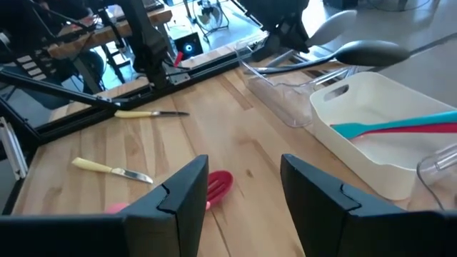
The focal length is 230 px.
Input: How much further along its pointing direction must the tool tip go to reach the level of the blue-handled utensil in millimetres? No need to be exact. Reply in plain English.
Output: Still 268 mm.
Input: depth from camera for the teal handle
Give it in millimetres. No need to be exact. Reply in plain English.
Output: 307 mm from the camera.
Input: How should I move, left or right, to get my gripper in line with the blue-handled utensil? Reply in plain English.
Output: Right, I think.
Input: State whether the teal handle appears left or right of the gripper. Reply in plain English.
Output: That's right.
